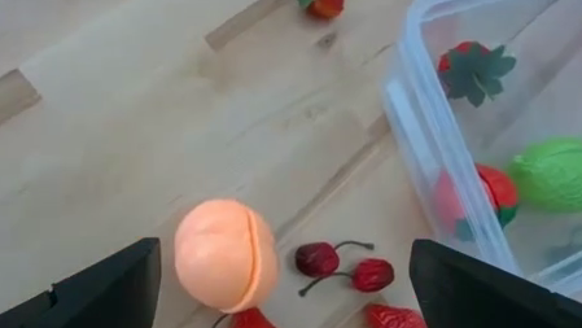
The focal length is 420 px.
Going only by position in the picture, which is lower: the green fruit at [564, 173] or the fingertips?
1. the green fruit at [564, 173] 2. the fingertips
2
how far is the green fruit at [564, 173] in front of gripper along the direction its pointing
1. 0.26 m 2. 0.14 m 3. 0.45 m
2
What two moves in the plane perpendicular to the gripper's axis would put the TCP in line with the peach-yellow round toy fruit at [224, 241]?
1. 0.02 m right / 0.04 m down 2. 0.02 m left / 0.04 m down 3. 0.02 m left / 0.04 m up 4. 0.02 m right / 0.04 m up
2
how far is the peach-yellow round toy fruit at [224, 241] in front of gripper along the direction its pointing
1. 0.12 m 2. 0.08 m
2
